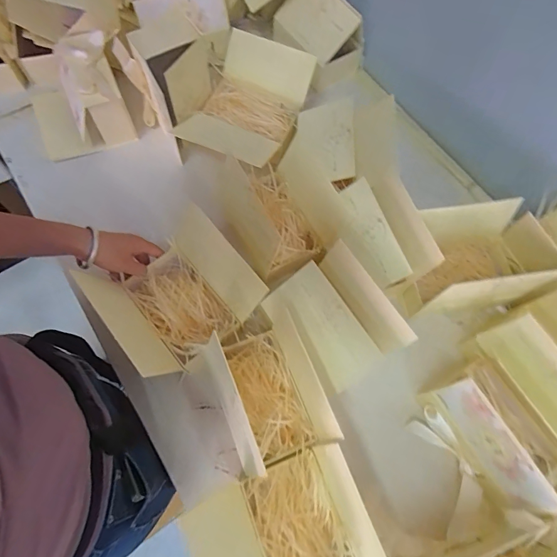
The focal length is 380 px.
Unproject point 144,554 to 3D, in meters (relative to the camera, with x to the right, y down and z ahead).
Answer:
(-0.368, 0.760, 1.035)

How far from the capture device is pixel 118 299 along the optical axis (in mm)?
503

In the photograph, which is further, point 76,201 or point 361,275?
point 76,201

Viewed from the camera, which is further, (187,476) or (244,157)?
(244,157)

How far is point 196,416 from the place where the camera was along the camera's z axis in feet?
1.749

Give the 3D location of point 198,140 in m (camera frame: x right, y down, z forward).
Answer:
(-0.125, -0.215, 0.589)

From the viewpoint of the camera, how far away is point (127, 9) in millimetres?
663

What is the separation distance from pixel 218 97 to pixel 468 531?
75.8 cm

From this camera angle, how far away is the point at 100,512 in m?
0.379

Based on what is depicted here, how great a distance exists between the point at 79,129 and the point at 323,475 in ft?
2.236

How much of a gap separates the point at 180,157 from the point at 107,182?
136mm

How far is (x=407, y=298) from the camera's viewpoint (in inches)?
24.07

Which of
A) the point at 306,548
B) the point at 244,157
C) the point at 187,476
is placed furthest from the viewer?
the point at 244,157

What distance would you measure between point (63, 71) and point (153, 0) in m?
0.200

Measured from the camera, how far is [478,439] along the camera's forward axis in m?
0.464

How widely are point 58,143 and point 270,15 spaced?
1.690 ft

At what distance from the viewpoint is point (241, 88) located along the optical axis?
688 mm

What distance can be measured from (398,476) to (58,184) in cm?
72.1

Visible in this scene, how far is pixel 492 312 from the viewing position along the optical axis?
2.031ft

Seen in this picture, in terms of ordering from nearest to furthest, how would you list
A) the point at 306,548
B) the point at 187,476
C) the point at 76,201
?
1. the point at 306,548
2. the point at 187,476
3. the point at 76,201

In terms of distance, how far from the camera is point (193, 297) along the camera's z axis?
55.9 centimetres

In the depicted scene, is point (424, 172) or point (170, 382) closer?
point (170, 382)

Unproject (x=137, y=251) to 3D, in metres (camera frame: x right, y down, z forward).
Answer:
(-0.194, -0.037, 0.516)
